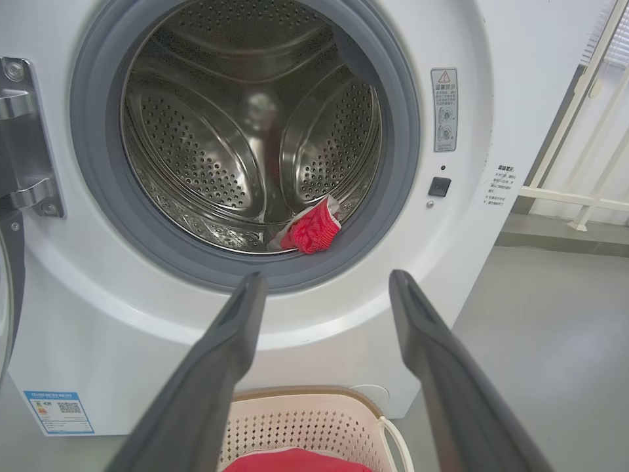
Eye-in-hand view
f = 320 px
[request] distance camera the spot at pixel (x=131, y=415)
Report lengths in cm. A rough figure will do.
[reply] 46 cm
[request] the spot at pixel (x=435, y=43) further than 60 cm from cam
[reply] no
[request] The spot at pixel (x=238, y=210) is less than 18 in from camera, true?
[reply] no
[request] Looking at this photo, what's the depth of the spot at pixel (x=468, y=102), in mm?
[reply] 320 mm
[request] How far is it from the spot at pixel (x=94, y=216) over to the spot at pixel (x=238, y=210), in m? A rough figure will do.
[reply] 0.40 m
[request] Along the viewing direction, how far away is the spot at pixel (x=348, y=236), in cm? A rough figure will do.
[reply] 40 cm
